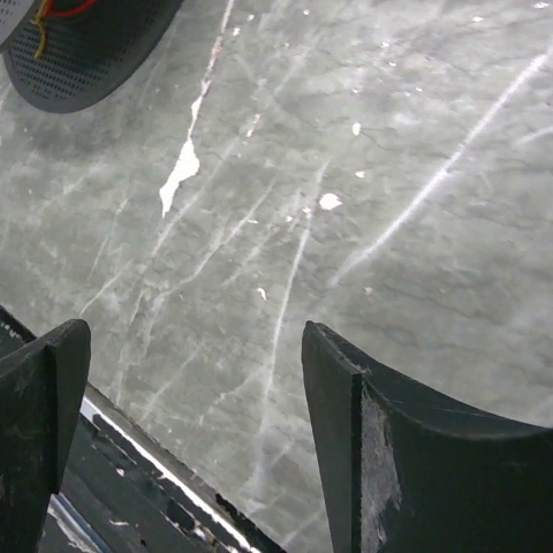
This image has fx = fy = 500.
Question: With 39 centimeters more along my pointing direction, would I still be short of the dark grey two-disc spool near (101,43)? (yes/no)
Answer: no

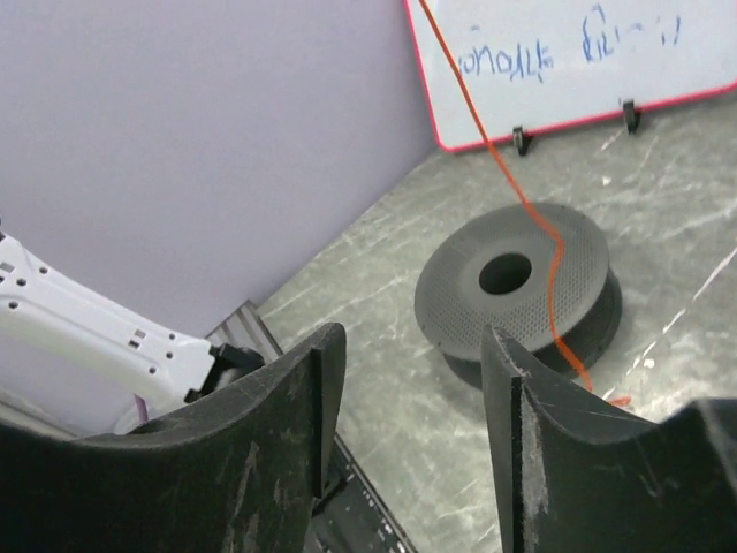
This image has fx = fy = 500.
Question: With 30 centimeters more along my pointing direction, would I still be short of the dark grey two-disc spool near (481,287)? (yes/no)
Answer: no

